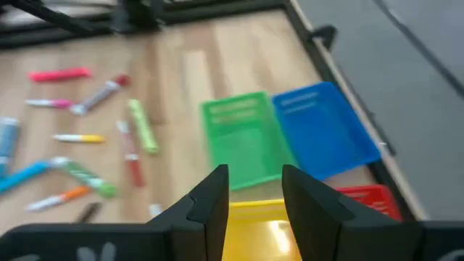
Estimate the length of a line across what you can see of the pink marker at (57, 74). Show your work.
Actual span ~ 12.4 cm
Edge pixels: (30, 77), (90, 72)
Span in pixels = sqrt((90 - 30)**2 + (77 - 72)**2) = 60 px
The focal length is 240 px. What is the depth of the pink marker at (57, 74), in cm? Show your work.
Depth = focal length * actual span / span in pixels = 240 * 12.4 / 60 = 49.6 cm
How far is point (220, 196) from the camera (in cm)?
7.6
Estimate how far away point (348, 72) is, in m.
1.647
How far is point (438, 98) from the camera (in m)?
1.503
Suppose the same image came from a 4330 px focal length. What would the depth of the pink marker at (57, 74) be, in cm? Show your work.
Depth = focal length * actual span / span in pixels = 4330 * 12.4 / 60 = 894.9 cm
